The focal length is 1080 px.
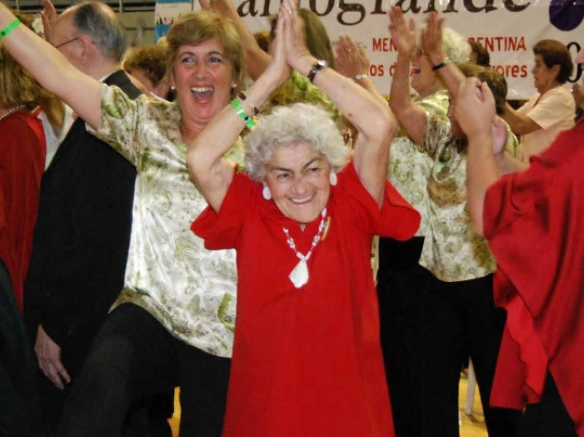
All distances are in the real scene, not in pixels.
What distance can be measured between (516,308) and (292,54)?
855 mm

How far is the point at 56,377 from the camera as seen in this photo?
345 cm

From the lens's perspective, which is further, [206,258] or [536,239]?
[206,258]

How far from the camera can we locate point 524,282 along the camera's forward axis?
7.99 ft

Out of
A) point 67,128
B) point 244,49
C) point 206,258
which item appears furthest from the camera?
point 67,128

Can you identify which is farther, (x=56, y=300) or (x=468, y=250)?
(x=468, y=250)

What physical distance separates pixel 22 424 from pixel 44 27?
5.59 ft

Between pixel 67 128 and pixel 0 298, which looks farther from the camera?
pixel 67 128

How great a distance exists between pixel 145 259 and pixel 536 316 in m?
1.12

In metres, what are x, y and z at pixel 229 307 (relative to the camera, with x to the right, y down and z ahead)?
(-0.17, 0.24, 2.94)

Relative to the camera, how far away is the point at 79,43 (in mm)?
3456

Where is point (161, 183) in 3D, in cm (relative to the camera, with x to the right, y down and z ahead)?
(-36, -10, 302)

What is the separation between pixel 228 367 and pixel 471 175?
92 cm

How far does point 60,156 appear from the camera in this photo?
3338 mm

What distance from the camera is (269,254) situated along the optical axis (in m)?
2.65

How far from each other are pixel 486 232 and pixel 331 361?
1.61ft

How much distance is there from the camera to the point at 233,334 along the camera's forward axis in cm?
292

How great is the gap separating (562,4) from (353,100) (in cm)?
621

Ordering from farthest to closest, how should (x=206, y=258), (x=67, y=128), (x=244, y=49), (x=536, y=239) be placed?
(x=67, y=128) → (x=244, y=49) → (x=206, y=258) → (x=536, y=239)

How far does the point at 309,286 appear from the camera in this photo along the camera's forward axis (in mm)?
2615

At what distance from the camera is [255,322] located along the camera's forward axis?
263 cm

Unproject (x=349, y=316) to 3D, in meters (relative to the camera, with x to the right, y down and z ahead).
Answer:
(0.14, 0.24, 2.64)

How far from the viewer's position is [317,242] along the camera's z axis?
105 inches
